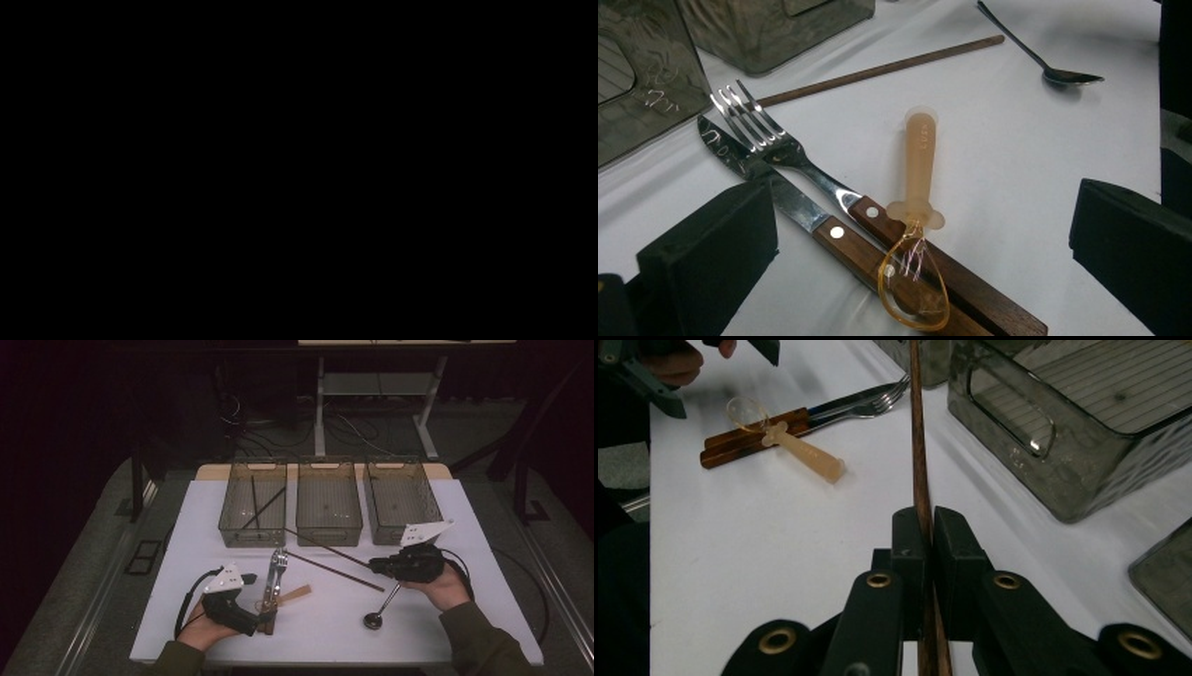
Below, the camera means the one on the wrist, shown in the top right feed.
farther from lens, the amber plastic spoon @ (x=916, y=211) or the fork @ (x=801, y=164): the fork
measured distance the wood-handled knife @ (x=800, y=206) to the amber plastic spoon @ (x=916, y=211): 5.6 cm
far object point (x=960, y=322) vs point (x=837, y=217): point (x=837, y=217)
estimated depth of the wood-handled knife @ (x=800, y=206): 14.6 cm
